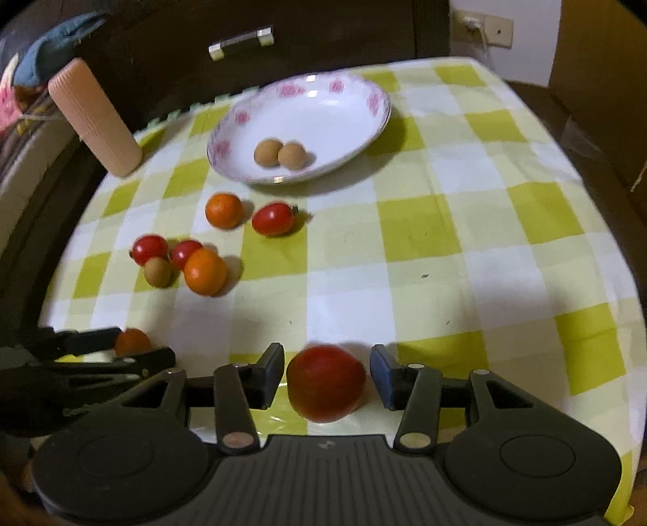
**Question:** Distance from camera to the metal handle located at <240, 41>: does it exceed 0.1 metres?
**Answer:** yep

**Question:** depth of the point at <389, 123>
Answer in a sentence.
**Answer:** I'd estimate 0.273 metres.

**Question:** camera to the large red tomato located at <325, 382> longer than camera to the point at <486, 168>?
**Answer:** nope

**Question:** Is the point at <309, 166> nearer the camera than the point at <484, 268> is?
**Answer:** nope

